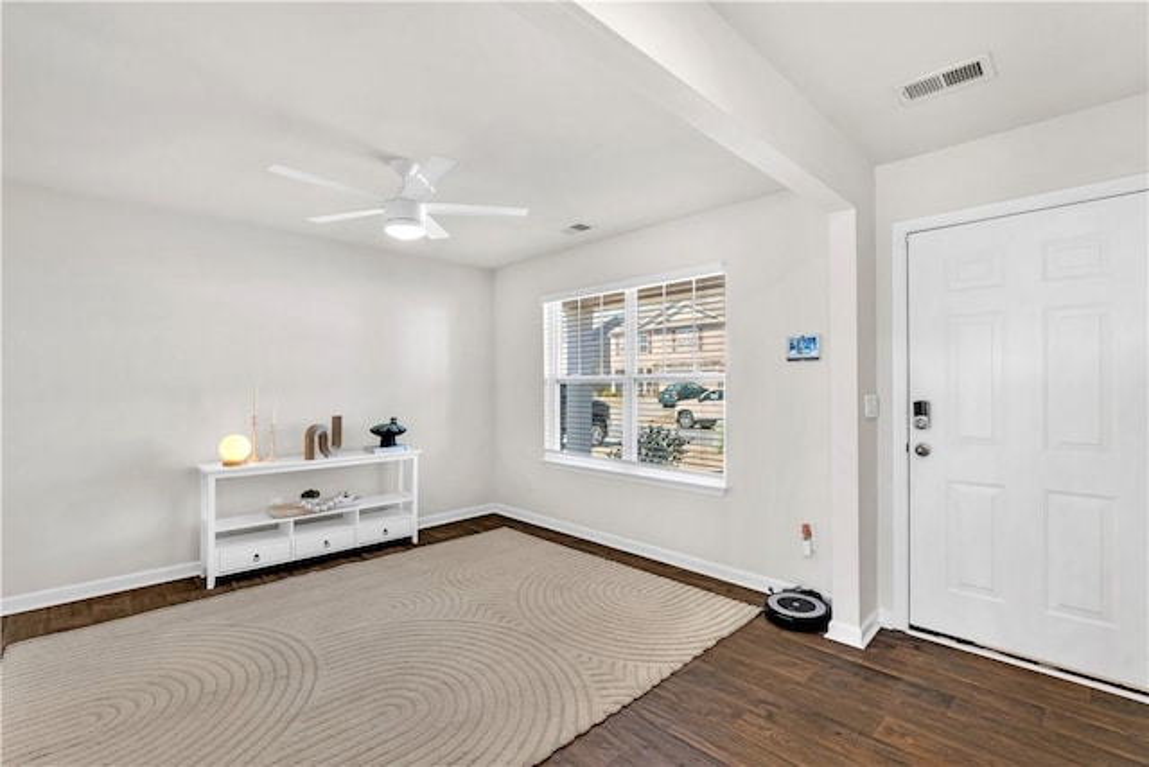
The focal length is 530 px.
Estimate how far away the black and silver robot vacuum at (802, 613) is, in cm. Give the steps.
Opposite edges: (764, 605), (831, 614)
True span ≈ 37.4 cm
Apparent span = sqrt((831 - 764)^2 + (614 - 605)^2) = 68 px
Distance = focal length * true span / apparent span = 530 * 37.4 / 68 = 291.5 cm
